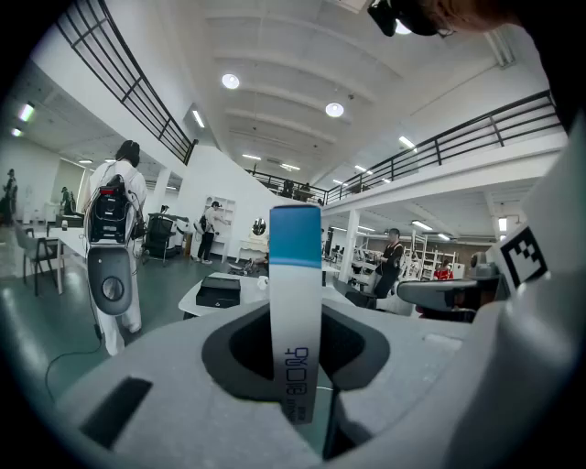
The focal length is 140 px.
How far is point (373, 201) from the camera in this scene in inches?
141.05

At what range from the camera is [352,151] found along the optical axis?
215.70 inches

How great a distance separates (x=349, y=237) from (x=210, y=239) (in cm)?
415.9

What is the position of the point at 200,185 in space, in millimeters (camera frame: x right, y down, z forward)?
(-3031, -1493, 3916)

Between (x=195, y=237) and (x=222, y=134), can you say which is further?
(x=222, y=134)

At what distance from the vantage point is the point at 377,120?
3.902m

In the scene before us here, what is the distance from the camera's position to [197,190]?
3878 millimetres

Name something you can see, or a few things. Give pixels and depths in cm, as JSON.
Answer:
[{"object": "black box", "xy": [220, 291], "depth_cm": 74.5}]

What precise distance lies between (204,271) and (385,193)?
4834mm

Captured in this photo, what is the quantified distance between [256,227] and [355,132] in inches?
226.14

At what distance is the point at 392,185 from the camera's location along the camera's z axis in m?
2.901

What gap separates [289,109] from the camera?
4859mm

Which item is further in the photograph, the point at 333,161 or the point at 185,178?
the point at 333,161

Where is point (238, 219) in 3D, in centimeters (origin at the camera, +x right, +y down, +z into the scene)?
(-176.4, -37.2, 425.0)

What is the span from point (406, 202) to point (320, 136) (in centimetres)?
522.4

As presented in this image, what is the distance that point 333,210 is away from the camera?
5.633m

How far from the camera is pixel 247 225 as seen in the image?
434.5 cm
